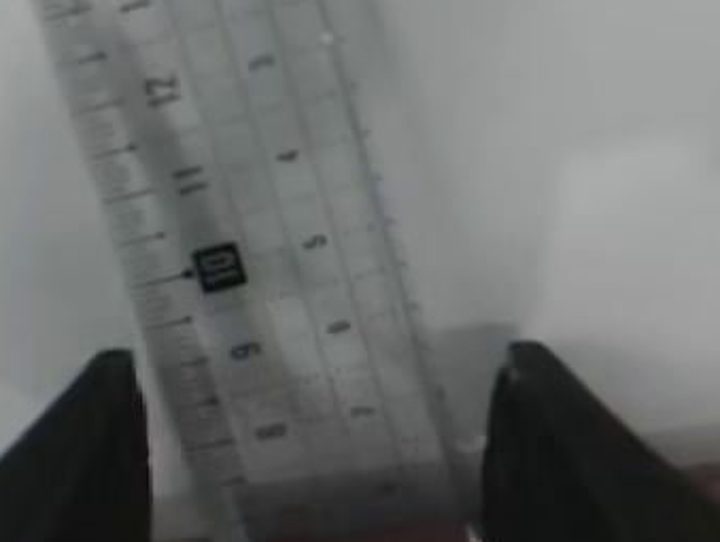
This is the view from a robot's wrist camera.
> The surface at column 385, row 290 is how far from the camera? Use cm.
12.0
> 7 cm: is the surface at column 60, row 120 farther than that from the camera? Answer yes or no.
yes
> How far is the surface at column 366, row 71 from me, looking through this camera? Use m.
0.110
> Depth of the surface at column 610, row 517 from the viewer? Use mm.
85
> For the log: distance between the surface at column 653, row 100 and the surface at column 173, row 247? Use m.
0.055
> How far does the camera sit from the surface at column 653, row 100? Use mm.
113
